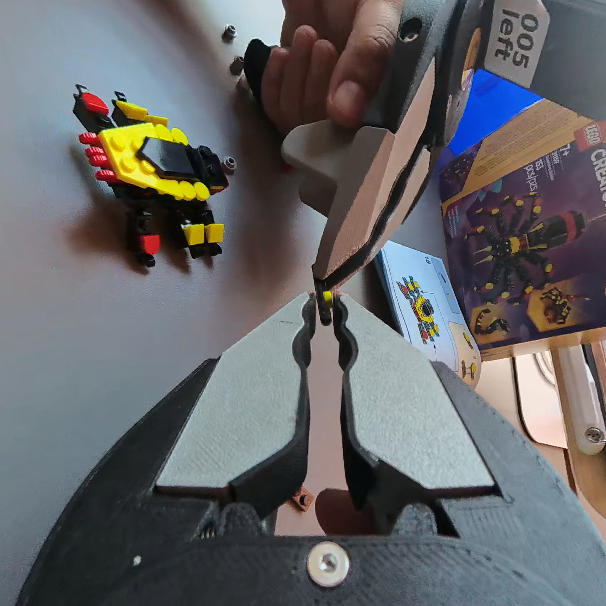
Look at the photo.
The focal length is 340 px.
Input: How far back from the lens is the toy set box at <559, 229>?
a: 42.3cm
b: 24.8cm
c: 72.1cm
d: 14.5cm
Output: b
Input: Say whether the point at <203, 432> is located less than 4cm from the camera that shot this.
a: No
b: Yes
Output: a
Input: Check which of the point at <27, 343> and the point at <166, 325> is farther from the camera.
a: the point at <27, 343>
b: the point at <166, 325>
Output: b
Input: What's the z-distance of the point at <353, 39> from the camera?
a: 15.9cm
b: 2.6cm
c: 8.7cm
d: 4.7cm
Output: a
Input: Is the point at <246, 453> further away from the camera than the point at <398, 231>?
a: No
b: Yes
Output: a
